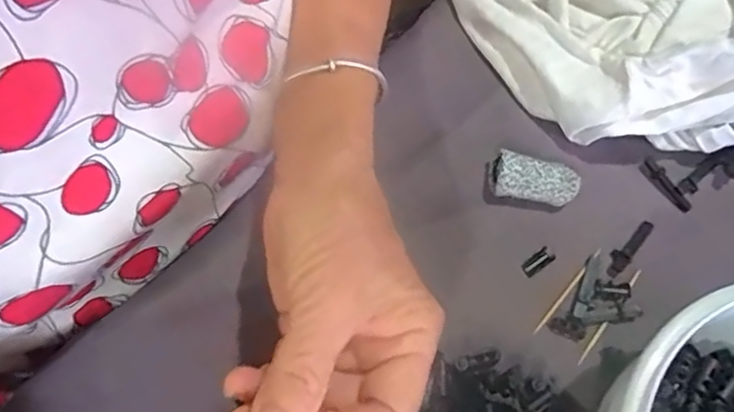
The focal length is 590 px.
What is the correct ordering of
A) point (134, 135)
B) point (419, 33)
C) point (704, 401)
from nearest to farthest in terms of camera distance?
point (134, 135), point (704, 401), point (419, 33)

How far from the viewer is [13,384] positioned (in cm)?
34.9

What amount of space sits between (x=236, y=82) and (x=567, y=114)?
0.184 m

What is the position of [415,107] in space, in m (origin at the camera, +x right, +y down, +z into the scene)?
(0.028, -0.058, 0.348)

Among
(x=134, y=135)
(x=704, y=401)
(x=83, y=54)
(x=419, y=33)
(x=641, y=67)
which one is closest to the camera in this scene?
(x=83, y=54)

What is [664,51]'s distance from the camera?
31.6 centimetres

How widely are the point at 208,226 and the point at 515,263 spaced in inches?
6.50

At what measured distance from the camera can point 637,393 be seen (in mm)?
225

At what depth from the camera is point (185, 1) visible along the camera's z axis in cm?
21.6

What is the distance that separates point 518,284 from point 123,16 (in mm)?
222

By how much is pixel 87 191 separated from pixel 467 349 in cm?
18.7

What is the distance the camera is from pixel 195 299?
0.305m

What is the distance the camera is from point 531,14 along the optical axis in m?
0.353

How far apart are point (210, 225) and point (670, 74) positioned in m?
0.252

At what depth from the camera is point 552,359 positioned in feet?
0.967

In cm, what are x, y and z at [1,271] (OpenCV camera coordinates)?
(-13.8, 2.5, 22.4)

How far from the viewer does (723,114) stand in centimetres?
31.8

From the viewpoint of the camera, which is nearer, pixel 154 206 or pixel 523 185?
pixel 154 206

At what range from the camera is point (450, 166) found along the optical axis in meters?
0.337

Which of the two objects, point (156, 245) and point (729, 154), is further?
point (729, 154)

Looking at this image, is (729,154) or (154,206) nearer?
(154,206)

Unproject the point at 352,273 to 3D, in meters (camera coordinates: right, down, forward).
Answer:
(-0.005, 0.025, 0.219)
